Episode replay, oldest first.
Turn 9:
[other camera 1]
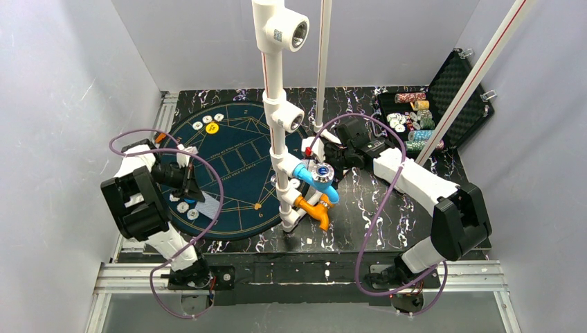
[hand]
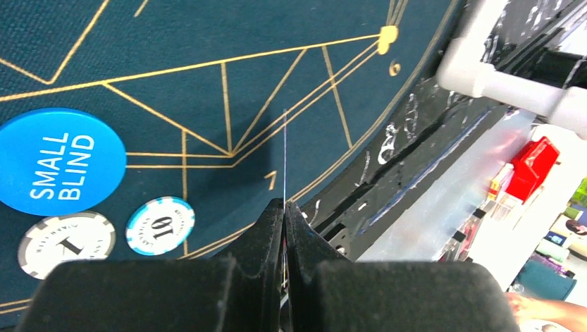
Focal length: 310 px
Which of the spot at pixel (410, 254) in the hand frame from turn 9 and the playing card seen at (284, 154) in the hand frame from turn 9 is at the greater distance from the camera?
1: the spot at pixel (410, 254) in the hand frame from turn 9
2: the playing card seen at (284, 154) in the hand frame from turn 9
1
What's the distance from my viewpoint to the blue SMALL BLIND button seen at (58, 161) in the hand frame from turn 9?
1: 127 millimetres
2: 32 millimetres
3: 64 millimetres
1
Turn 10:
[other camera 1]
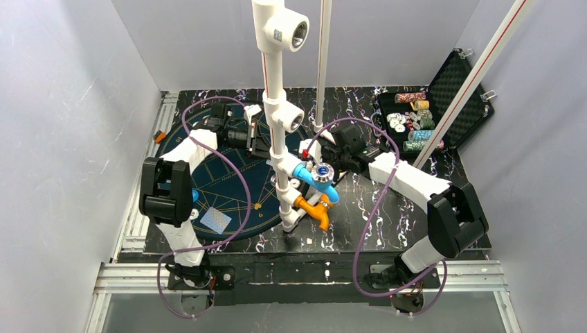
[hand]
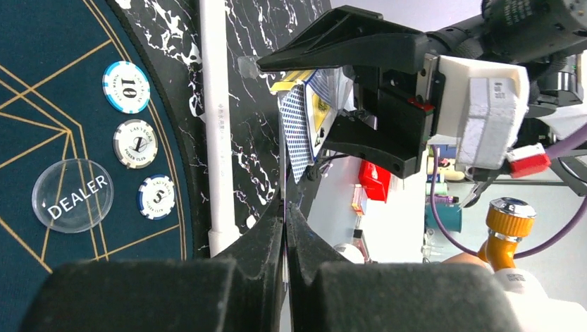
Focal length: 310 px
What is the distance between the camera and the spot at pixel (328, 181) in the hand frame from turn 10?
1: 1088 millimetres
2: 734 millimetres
2
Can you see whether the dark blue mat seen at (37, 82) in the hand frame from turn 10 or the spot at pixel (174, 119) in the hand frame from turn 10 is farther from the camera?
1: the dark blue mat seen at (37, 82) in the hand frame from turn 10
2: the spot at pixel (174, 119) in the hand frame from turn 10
2
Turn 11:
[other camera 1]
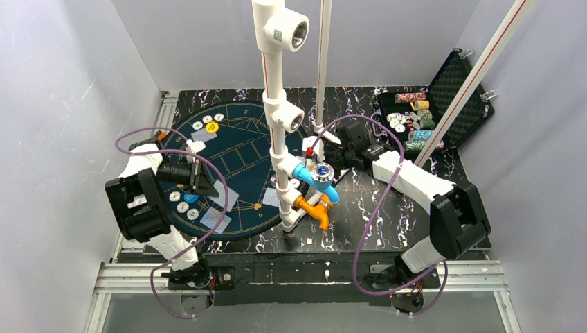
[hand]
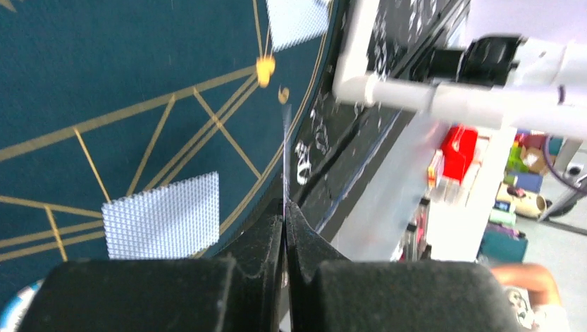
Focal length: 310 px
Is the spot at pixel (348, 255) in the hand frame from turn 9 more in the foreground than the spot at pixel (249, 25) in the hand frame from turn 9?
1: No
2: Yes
1
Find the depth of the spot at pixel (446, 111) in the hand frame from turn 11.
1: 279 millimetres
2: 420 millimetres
1
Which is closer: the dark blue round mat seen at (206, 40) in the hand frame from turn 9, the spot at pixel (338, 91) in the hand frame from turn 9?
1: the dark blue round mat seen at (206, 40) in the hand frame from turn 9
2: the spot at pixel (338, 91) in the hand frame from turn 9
1
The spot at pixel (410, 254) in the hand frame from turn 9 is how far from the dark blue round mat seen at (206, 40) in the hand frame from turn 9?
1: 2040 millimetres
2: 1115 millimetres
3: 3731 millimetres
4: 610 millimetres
4
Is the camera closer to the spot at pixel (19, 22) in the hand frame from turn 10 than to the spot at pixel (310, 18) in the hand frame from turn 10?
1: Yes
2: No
1
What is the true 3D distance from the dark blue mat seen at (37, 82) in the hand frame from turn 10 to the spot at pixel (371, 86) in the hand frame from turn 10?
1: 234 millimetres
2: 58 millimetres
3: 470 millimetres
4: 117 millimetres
1
